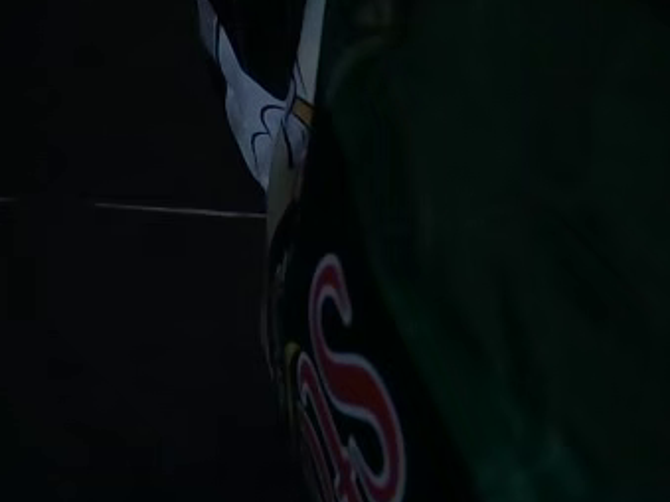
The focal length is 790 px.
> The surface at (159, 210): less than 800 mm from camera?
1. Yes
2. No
1. Yes
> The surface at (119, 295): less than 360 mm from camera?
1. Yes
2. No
2. No
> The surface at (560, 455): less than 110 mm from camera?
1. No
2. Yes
2. Yes
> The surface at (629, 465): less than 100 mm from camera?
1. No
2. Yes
2. Yes
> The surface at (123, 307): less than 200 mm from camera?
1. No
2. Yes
1. No
